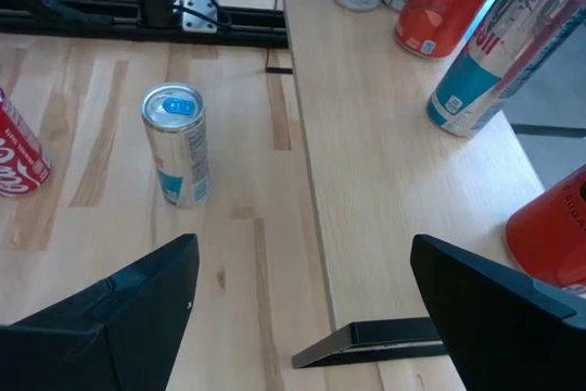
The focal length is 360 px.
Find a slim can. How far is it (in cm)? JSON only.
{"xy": [173, 112], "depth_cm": 29.2}
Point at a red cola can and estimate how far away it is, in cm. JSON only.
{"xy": [433, 22], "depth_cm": 32.1}
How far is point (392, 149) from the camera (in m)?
0.29
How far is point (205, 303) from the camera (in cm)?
34.4
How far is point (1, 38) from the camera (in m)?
0.49
